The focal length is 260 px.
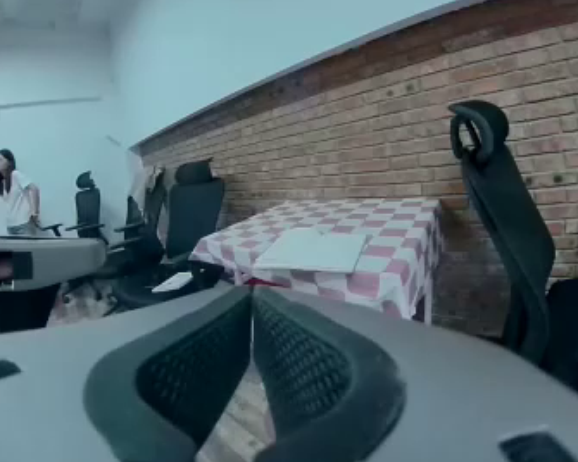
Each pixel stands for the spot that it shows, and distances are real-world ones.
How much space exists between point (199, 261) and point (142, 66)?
205.2 centimetres

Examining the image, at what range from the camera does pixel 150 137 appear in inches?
87.03

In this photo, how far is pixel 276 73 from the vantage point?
1080 mm

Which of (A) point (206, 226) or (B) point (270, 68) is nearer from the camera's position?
(B) point (270, 68)

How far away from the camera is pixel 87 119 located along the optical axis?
2.305m

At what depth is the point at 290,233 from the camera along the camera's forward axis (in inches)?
36.44

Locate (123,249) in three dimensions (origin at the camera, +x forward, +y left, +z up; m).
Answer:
(1.667, 1.153, -0.182)

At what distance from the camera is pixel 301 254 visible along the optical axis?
76.7cm

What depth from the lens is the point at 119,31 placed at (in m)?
1.992

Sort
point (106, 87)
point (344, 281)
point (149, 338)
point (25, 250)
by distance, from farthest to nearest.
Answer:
1. point (106, 87)
2. point (344, 281)
3. point (25, 250)
4. point (149, 338)

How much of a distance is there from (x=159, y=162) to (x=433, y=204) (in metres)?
2.529

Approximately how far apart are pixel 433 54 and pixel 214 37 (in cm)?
120.4

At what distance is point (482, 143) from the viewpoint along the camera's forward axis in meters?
0.515

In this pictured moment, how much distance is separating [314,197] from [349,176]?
0.781 feet

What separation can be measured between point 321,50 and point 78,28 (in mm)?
3382

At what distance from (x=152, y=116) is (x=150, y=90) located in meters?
0.244

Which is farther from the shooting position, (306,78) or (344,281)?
(306,78)

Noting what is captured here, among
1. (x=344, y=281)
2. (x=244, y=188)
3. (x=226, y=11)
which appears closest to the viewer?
(x=344, y=281)

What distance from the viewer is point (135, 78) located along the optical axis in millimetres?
2027

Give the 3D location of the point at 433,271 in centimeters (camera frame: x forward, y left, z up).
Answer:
(88.0, -49.2, -15.5)

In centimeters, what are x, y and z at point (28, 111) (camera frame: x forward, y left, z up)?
(179.6, 283.5, 111.3)

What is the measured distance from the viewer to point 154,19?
1519mm
